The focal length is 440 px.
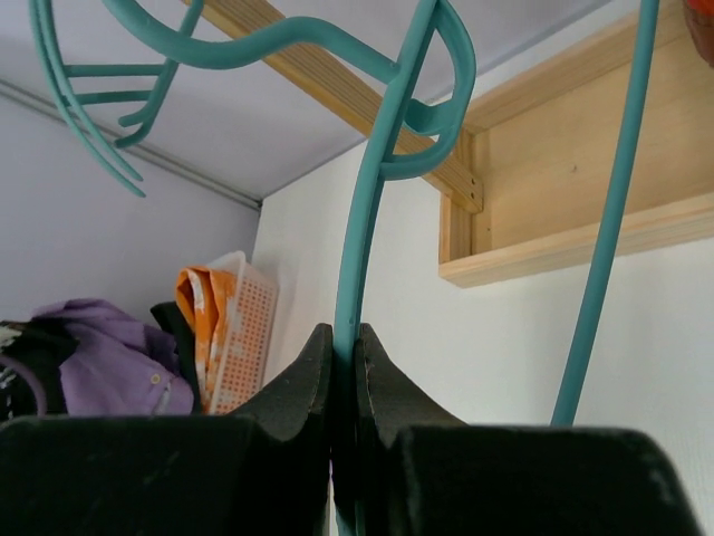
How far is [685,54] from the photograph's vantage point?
0.423 m

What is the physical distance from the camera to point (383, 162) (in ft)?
0.395

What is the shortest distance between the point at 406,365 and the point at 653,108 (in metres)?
0.391

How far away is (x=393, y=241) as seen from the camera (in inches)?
26.21

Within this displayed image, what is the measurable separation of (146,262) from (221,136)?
0.315 m

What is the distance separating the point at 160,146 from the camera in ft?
3.133

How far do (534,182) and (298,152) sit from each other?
1.806 feet

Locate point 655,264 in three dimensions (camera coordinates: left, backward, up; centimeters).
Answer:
(-26.9, -39.0, 0.7)

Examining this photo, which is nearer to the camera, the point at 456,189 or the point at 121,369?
the point at 456,189

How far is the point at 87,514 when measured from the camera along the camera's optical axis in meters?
0.029

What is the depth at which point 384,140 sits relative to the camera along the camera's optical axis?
0.121 meters

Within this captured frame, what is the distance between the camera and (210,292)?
2.347 feet

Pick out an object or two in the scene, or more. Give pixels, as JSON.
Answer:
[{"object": "teal hanger", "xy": [363, 223]}]

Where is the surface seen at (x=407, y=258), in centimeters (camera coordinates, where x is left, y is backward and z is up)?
(-7.3, -63.1, 1.9)

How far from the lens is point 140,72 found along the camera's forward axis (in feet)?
0.902

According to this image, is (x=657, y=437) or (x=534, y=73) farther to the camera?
(x=534, y=73)

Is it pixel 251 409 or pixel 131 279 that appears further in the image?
pixel 131 279

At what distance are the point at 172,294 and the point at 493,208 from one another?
2.386ft
